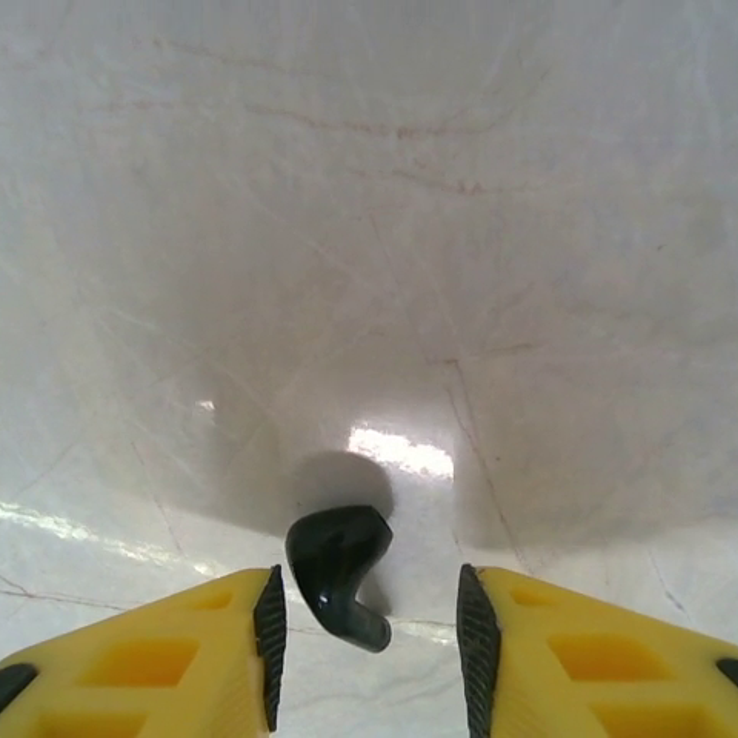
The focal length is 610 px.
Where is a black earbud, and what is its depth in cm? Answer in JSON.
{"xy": [334, 563], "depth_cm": 9.4}
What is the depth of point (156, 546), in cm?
10.5
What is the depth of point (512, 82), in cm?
6.9
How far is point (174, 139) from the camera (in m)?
0.074
